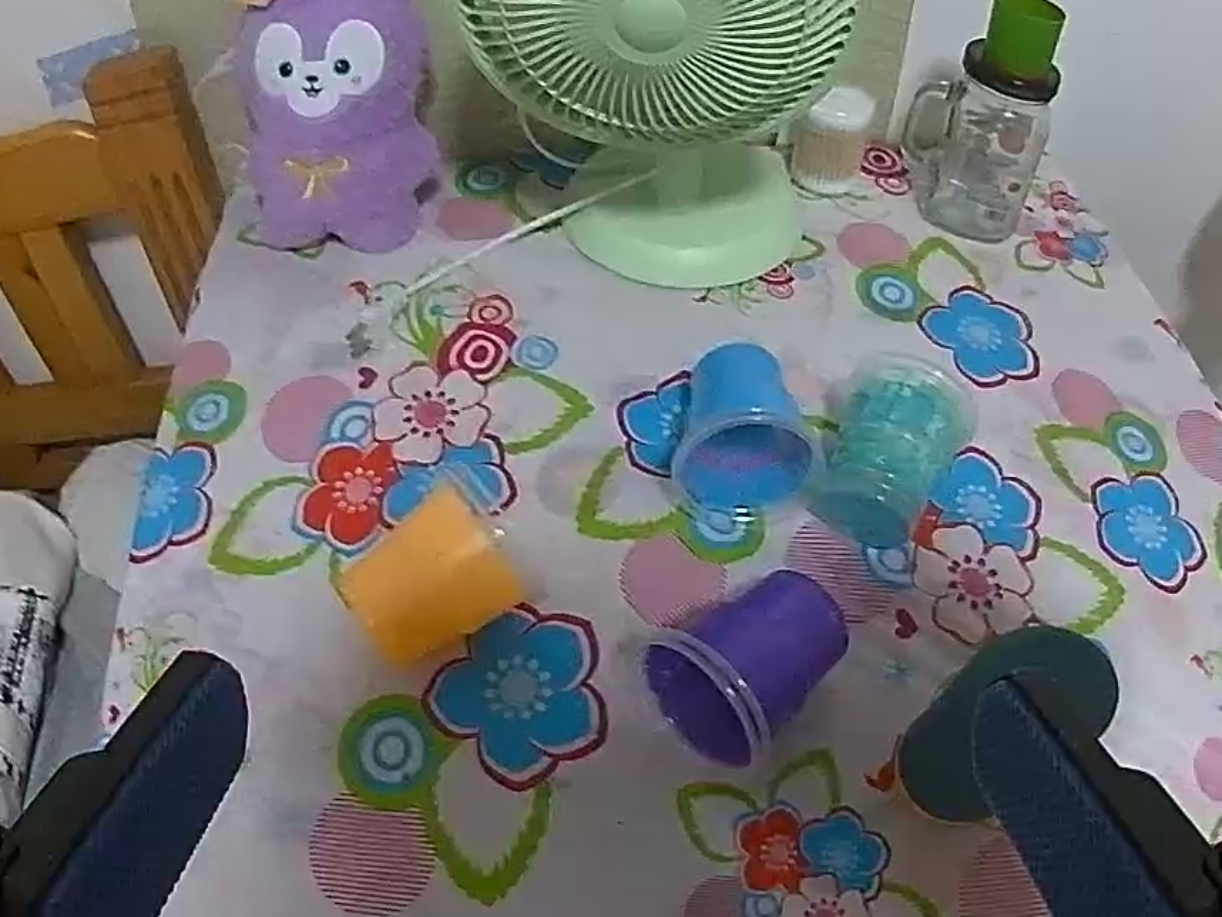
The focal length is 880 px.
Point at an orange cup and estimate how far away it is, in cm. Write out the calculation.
Position in the image: (432, 577)
Endpoints: (393, 530), (465, 637)
Apparent size = sqrt((465 - 393)**2 + (637 - 530)**2) = 129 px
Actual size ~ 5.9 cm
Distance = focal length * actual size / apparent size = 880 * 5.9 / 129 = 40.2 cm
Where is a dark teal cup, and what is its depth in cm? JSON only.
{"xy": [944, 751], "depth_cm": 32.0}
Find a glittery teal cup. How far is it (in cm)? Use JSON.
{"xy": [888, 442], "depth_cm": 42.3}
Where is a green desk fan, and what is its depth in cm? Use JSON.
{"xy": [660, 29], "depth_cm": 39.4}
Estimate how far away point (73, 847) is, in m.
0.07
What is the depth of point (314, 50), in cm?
51.8
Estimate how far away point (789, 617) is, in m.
0.36
